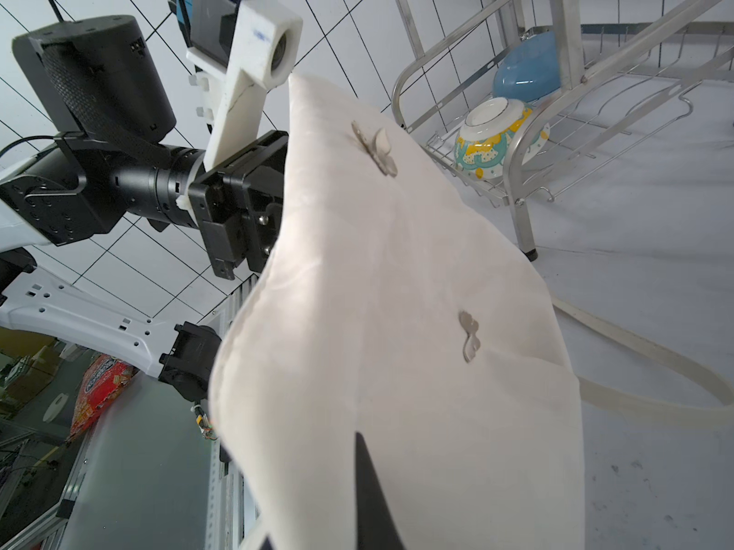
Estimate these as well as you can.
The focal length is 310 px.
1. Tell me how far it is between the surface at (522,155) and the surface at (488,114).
13.7cm
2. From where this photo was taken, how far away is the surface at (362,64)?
59.6cm
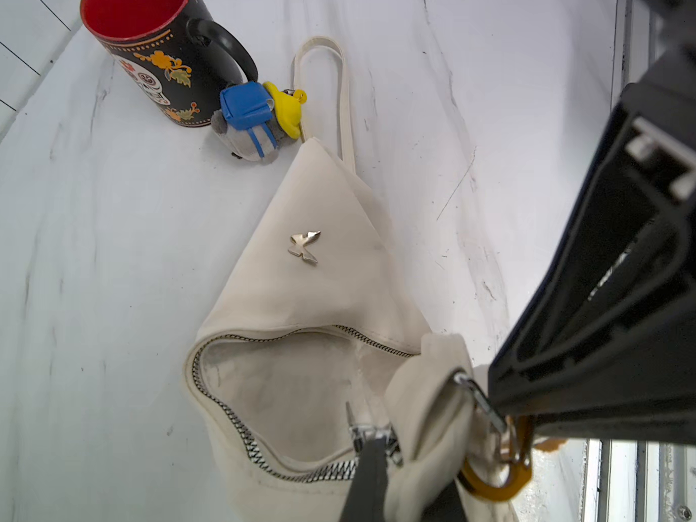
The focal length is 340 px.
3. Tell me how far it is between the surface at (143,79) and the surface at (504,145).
37.1cm
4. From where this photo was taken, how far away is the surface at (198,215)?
37.7cm
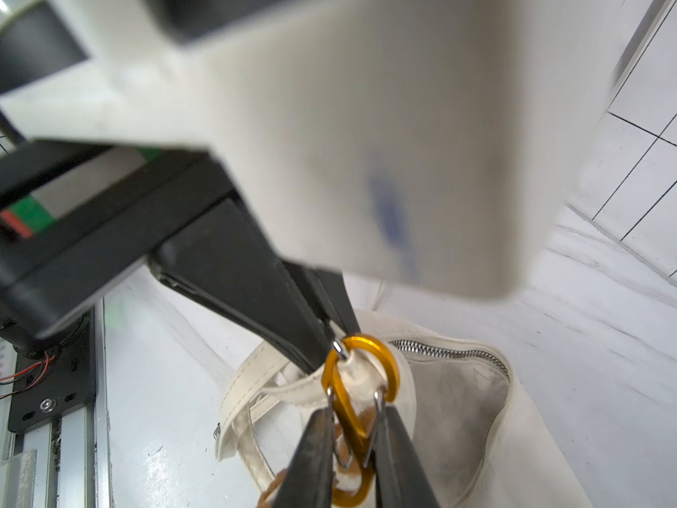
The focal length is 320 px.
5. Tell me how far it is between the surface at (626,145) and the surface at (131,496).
73.7cm
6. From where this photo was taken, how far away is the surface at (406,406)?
15.7cm
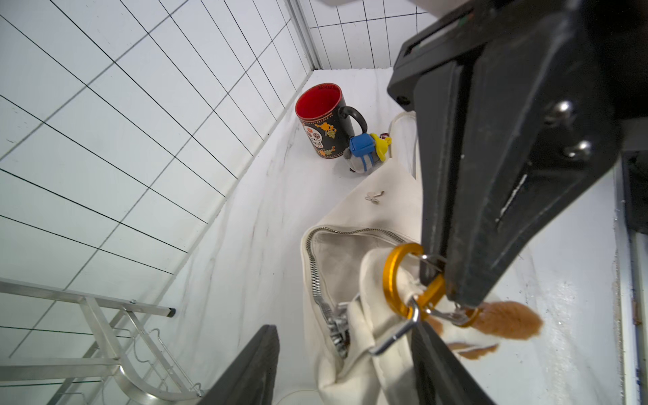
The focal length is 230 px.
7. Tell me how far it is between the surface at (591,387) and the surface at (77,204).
72.2cm
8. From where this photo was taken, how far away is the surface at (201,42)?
47.6cm
